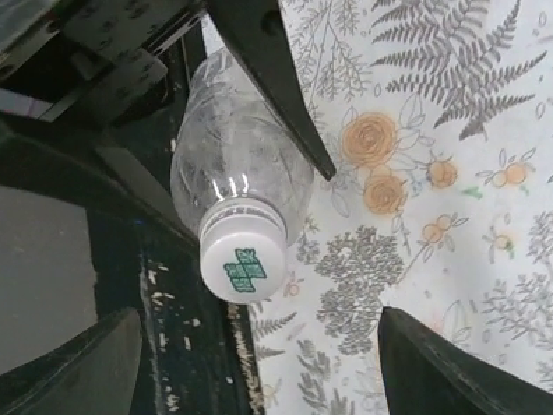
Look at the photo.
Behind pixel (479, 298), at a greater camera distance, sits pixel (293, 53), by 10 cm.
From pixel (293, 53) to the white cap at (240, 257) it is 28 cm.
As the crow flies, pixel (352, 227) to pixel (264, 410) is 14 cm.
